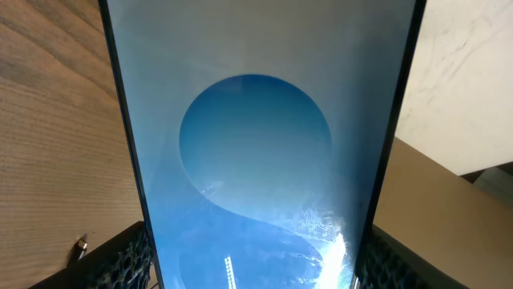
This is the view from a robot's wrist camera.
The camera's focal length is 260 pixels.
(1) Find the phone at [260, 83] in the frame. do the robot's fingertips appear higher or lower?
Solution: Lower.
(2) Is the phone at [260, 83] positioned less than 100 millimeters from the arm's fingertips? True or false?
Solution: True.
